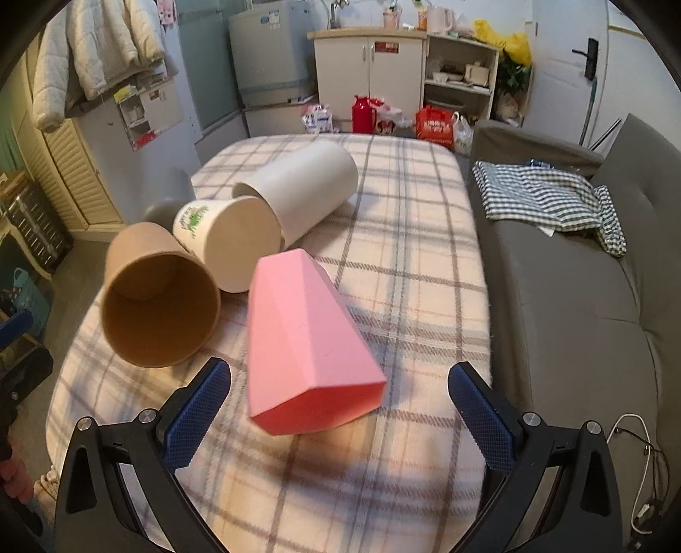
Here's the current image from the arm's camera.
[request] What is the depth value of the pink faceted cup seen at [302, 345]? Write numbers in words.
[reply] Eleven centimetres.
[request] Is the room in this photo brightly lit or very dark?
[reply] The room is brightly lit, and its contents are easy to see.
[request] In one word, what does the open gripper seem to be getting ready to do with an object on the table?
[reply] Grasping
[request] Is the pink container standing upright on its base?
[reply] No, the pink container is lying on its side.
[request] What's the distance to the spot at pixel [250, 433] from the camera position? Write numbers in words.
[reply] Fourteen centimetres.
